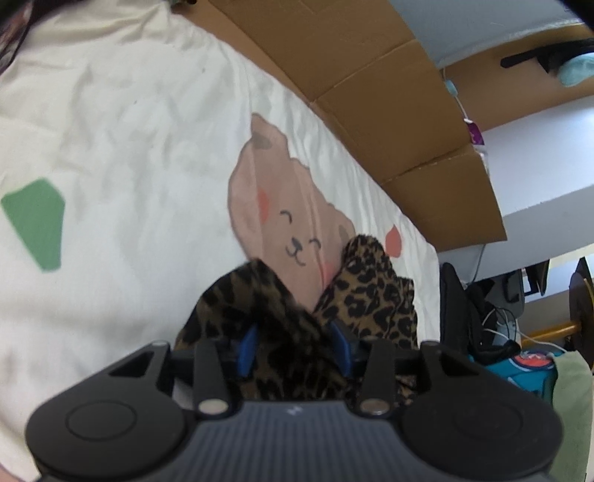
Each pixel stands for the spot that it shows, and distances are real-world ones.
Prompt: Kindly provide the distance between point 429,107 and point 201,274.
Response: about 457 mm

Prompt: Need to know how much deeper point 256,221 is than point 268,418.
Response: about 172 mm

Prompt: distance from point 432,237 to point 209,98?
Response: about 525 mm

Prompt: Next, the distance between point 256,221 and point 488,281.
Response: about 836 mm

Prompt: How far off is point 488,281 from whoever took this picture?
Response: about 741 mm

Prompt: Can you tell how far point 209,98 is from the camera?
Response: about 232 mm

